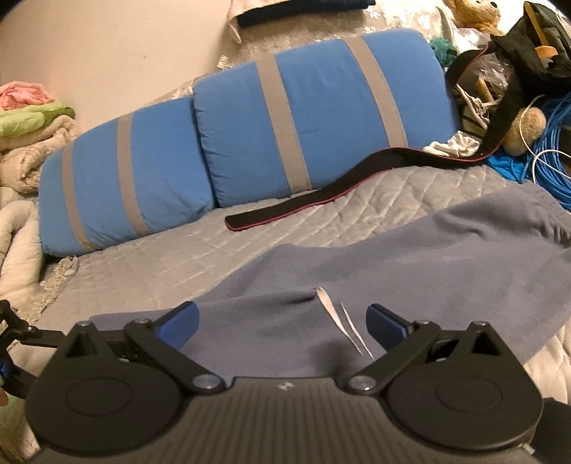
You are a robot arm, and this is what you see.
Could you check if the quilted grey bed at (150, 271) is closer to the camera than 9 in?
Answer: No.
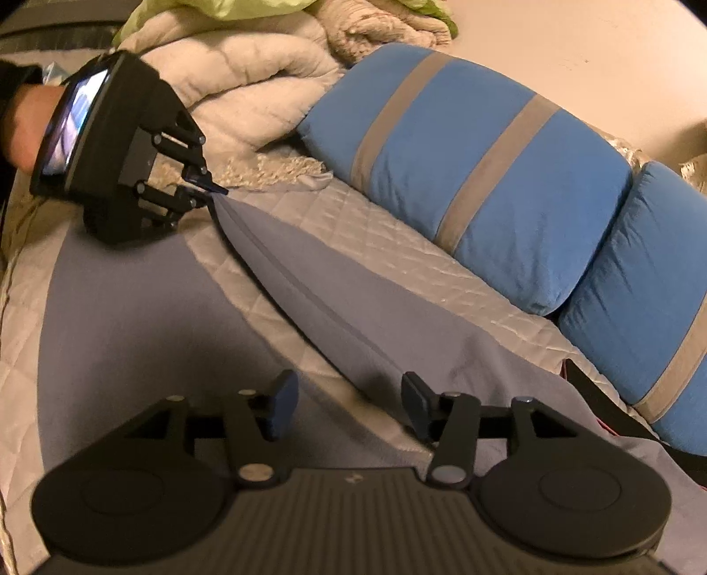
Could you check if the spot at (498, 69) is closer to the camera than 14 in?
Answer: No.
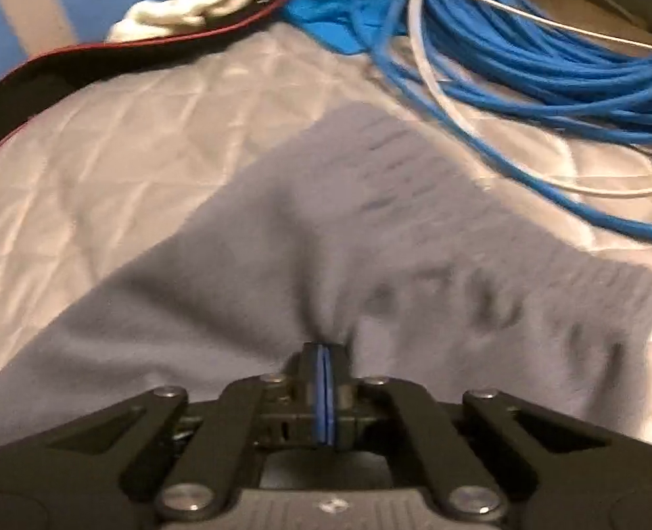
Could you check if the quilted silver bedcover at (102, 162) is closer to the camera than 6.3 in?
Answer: No.
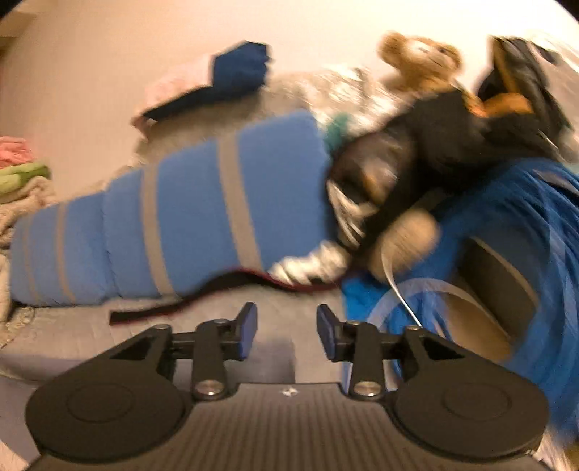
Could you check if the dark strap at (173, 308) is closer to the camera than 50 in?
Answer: Yes.
